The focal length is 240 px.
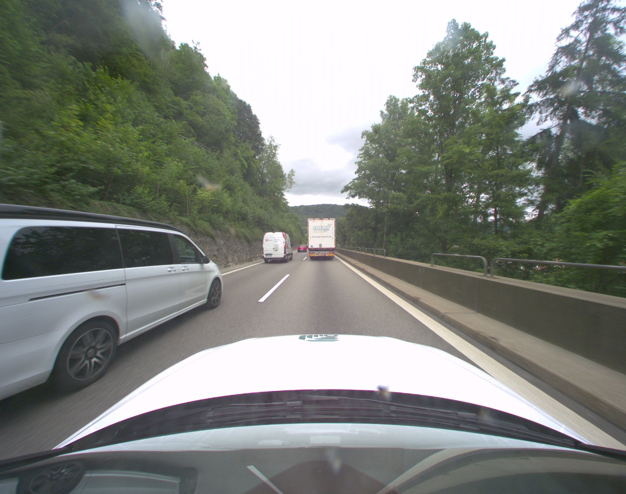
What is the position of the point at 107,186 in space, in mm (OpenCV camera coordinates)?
(-7067, -2057, 8309)

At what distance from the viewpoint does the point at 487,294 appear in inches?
177

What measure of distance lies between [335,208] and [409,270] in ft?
45.4

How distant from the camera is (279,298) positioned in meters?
6.78

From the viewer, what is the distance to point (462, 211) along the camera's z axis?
1479cm

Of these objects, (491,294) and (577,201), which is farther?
(577,201)

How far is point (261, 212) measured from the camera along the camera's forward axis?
28759 mm

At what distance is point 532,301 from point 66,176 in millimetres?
11509

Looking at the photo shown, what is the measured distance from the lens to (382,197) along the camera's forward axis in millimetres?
33040

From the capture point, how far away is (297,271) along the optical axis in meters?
13.5

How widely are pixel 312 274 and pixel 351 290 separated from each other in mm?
4511

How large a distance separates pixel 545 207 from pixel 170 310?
61.1 ft

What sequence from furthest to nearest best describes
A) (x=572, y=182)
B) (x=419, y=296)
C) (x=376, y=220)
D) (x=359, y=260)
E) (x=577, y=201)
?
(x=376, y=220)
(x=359, y=260)
(x=572, y=182)
(x=577, y=201)
(x=419, y=296)

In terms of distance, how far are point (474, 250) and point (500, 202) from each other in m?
3.28

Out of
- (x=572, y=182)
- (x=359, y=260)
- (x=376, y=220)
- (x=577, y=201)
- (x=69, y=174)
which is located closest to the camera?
(x=69, y=174)

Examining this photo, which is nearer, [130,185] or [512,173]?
[130,185]

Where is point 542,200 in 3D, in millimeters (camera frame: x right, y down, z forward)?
(11875, -2364, 12277)

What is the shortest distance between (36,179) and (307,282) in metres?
8.06

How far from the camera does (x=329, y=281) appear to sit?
964 centimetres

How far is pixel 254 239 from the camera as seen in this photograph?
24.4 meters

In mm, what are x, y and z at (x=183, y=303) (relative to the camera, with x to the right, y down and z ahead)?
(-2427, 1038, 4547)

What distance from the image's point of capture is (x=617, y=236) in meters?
7.10
